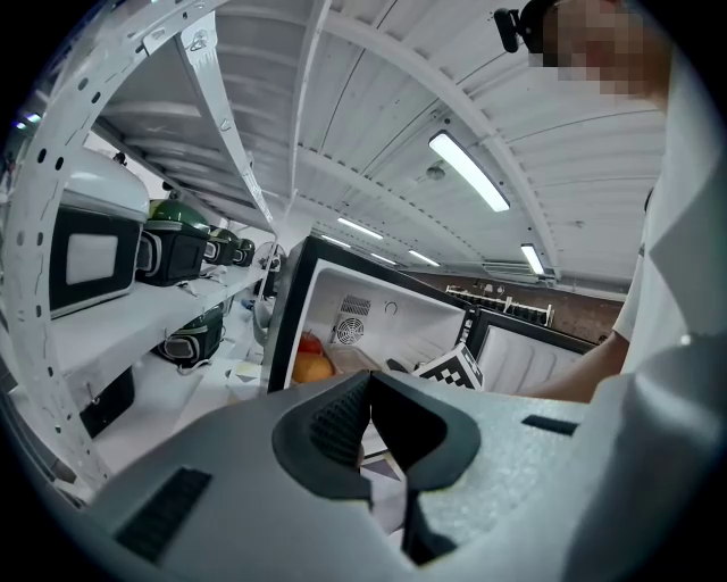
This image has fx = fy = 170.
1. How far into the scene is the surface at column 445, row 216, counting from the camera? (Unit: m)
2.93 m
2. How far off is the surface at column 501, row 202 from whoever took this picture? (Unit: m)
1.46 m
3. What's the camera depth reading for the surface at column 525, row 275? (Unit: m)
3.24 m
4. Camera distance of the surface at column 515, row 202? (Unit: m)
1.75 m
5. Is it the case that the surface at column 366, row 300 lies farther from the camera than the surface at column 432, row 213? Yes or no?
no
6. From where this photo was taken, how far away is the surface at column 226, row 233? (Unit: m)
0.99 m
